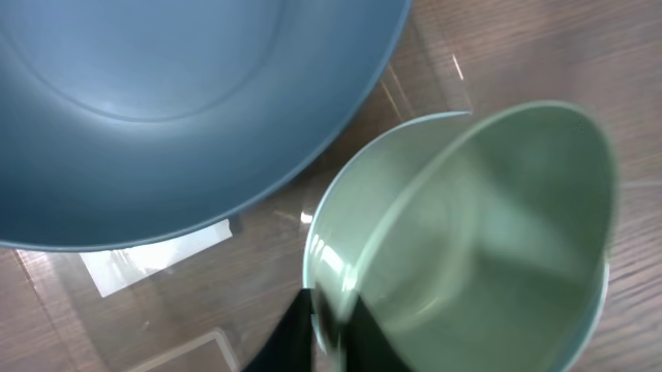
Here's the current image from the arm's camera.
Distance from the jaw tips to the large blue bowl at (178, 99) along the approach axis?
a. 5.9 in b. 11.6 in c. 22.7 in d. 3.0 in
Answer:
d. 3.0 in
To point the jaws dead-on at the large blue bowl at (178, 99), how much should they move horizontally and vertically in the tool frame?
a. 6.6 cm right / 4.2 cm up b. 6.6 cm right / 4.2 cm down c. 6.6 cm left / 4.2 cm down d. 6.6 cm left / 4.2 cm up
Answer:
d. 6.6 cm left / 4.2 cm up
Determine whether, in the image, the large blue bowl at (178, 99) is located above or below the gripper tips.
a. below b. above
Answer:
b. above
